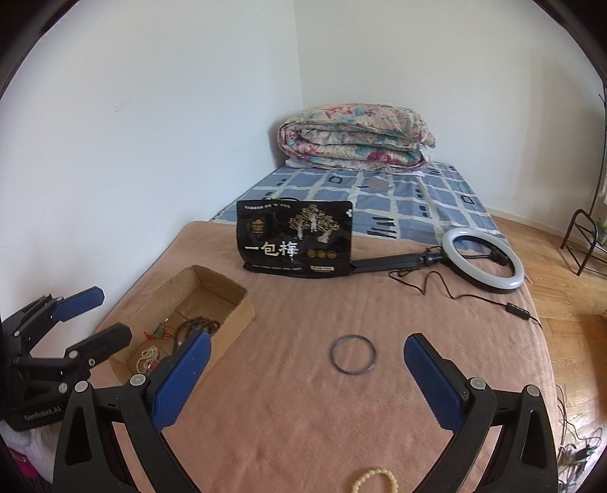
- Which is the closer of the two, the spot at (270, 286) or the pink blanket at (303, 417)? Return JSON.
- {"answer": "pink blanket at (303, 417)"}
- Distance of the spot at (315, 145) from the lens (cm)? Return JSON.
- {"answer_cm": 101.7}
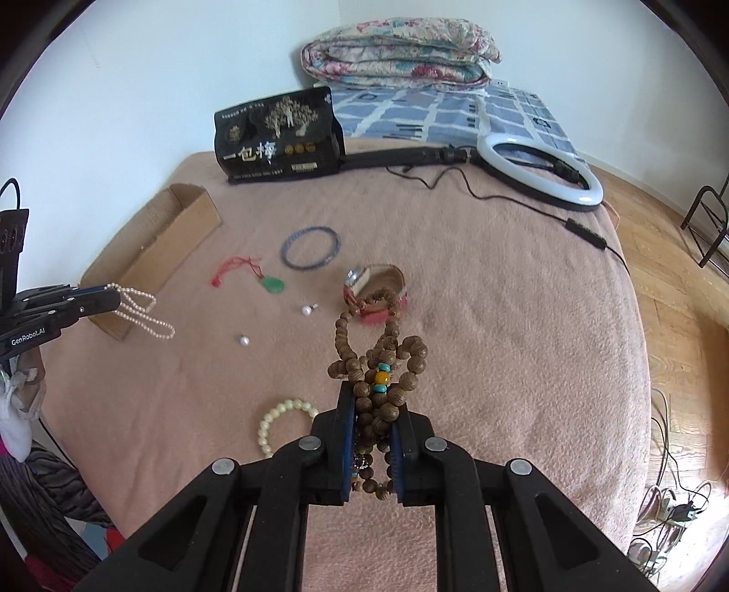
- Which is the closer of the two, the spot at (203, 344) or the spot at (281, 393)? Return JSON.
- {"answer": "spot at (281, 393)"}
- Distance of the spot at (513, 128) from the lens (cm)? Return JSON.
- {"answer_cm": 54.9}
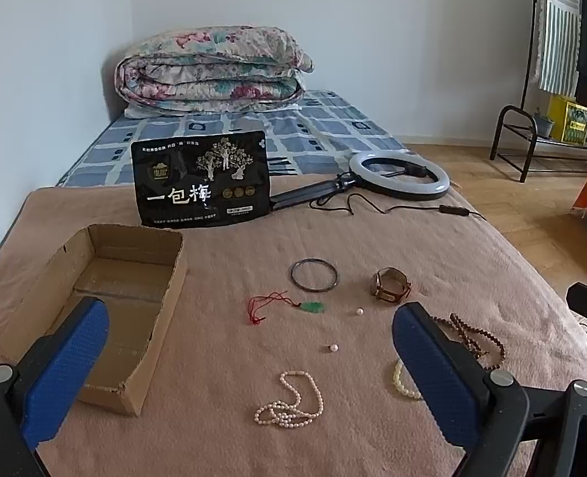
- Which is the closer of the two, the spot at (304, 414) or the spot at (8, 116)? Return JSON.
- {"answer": "spot at (304, 414)"}
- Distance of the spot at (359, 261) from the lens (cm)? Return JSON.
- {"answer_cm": 53.8}
